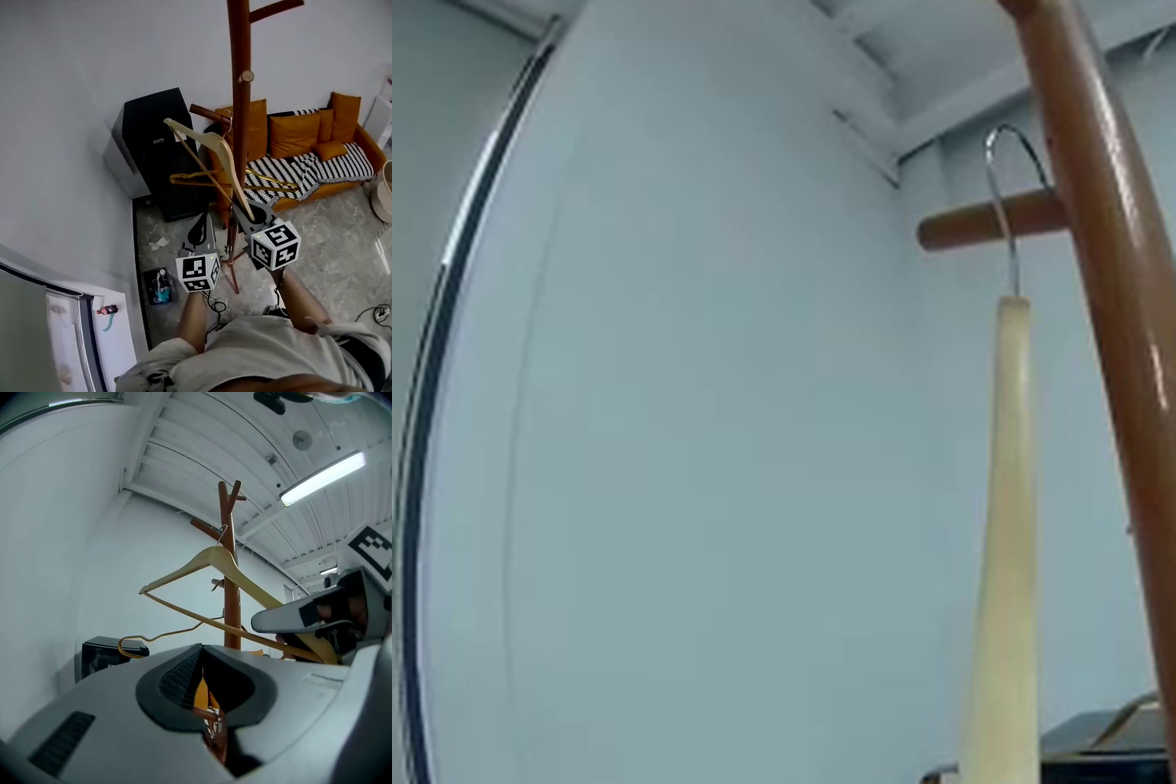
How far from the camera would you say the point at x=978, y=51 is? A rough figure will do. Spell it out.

One hundred fifty centimetres

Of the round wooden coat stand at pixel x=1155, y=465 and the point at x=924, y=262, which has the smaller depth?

The round wooden coat stand at pixel x=1155, y=465

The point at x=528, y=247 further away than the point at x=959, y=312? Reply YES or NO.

NO

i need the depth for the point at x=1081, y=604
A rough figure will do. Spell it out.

Ninety-eight centimetres

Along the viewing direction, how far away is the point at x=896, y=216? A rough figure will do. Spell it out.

One hundred sixty-seven centimetres

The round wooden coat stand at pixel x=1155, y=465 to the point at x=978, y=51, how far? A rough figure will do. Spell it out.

One hundred seventy-eight centimetres

